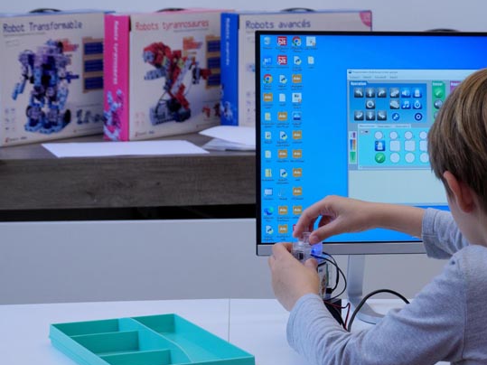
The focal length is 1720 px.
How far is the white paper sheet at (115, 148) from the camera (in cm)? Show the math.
Edges: (47, 150), (201, 147)
Real size ≈ 30.4 cm
Apparent size = √((201 - 47)² + (150 - 147)²) = 154 px
Distance from the camera = focal length · real size / apparent size = 1720 · 30.4 / 154 = 339.5 cm
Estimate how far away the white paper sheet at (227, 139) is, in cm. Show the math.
Edges: (199, 132), (255, 134)
Real size ≈ 11.6 cm
Apparent size = √((255 - 199)² + (134 - 132)²) = 56 px
Distance from the camera = focal length · real size / apparent size = 1720 · 11.6 / 56 = 356.3 cm
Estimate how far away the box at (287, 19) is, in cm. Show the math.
Edges: (220, 29), (372, 29)
Real size ≈ 31.6 cm
Apparent size = 372 - 220 = 152 px
Distance from the camera = focal length · real size / apparent size = 1720 · 31.6 / 152 = 357.6 cm
